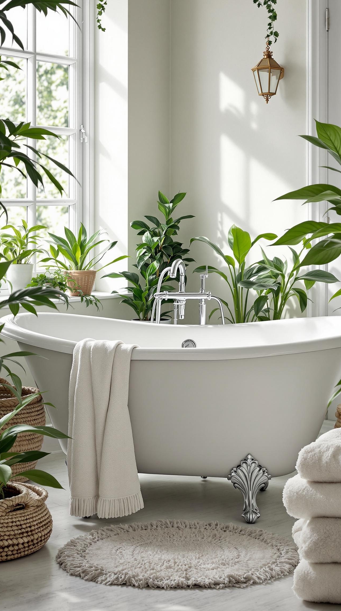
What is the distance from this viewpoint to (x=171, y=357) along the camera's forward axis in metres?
2.66

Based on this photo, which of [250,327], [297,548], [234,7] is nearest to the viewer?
[297,548]

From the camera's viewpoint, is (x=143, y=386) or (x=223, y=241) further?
(x=223, y=241)

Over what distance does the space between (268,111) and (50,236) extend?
4.37ft

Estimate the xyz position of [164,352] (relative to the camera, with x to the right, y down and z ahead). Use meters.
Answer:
(-0.02, 0.16, 2.66)

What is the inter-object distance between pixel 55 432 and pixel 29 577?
46 centimetres

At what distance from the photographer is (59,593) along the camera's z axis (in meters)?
2.23

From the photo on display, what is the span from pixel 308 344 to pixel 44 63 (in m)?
2.36

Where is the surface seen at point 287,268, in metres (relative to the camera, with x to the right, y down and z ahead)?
(0.60, -0.19, 3.94)

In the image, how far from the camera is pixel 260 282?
12.5ft

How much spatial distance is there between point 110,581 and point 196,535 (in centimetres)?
42

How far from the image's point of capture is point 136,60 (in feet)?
13.9

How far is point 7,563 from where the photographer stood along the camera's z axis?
247 cm

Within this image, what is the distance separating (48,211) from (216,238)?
95 centimetres

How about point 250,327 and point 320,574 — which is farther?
point 250,327

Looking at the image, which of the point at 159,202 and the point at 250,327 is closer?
the point at 250,327

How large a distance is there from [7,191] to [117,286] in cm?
81

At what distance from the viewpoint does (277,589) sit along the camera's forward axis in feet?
7.39

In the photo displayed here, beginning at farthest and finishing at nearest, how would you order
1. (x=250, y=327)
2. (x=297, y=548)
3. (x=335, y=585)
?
(x=250, y=327)
(x=297, y=548)
(x=335, y=585)

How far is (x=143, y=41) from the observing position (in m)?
4.27

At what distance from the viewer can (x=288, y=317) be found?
3.99 m

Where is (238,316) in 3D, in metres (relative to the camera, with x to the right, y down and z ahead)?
(0.35, 0.06, 3.99)

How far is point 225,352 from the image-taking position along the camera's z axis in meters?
2.62
